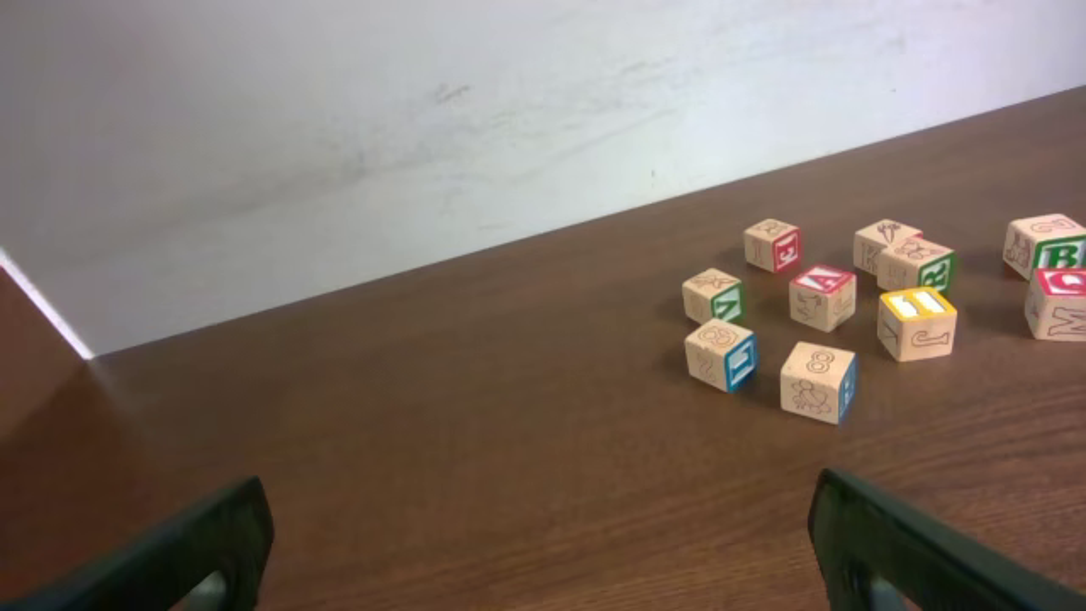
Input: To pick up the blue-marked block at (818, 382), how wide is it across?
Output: I'd estimate 40 mm.
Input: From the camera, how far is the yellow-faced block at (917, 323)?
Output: I'd estimate 312 mm.
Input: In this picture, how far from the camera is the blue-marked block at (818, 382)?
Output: About 291 mm from the camera.
